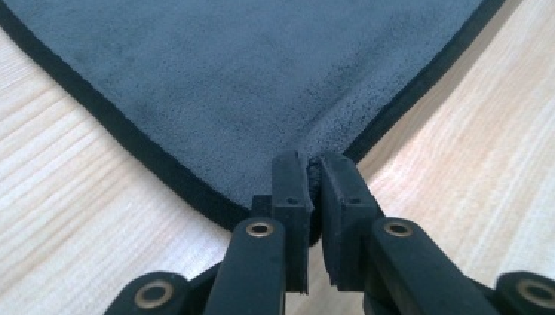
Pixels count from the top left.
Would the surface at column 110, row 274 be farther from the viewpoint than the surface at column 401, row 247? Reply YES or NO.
YES
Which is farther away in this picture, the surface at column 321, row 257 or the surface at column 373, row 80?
surface at column 373, row 80
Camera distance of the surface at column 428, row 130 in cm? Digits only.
15.3
